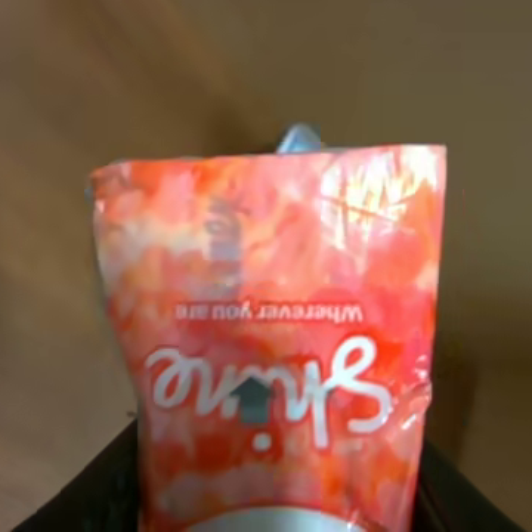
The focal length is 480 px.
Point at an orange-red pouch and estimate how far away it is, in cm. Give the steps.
Position in the image: (272, 340)
Opposite edges: (116, 328), (435, 328)
Size in the image = 435 − 116 = 319 px
Actual size ≈ 4.7 cm
Depth = focal length × actual size / size in the image = 480 × 4.7 / 319 = 7.1 cm
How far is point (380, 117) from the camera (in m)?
0.622
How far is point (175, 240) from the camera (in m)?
0.068
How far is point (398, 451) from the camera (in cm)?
6.6
